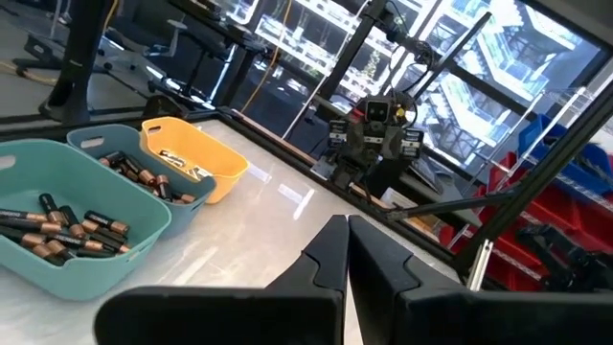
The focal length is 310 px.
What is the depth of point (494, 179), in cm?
236.3
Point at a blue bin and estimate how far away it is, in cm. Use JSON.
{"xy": [592, 152], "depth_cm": 206.0}
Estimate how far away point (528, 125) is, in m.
2.689
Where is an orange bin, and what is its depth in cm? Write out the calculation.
Pixel: (169, 134)
Opposite edges: (147, 119), (233, 186)
Size in pixels = √((233 − 147)² + (186 − 119)²) = 109 px
True size ≈ 16.4 cm
Distance = focal length × true size / size in pixels = 310 × 16.4 / 109 = 46.6 cm
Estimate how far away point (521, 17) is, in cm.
278.9
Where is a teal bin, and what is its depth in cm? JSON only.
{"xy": [45, 167], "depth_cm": 30.9}
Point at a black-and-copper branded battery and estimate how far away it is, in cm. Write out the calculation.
Pixel: (120, 228)
Opposite edges: (85, 213), (127, 231)
Size in pixels = √((127 − 85)² + (231 − 213)²) = 46 px
True size ≈ 4.7 cm
Distance = focal length × true size / size in pixels = 310 × 4.7 / 46 = 31.7 cm
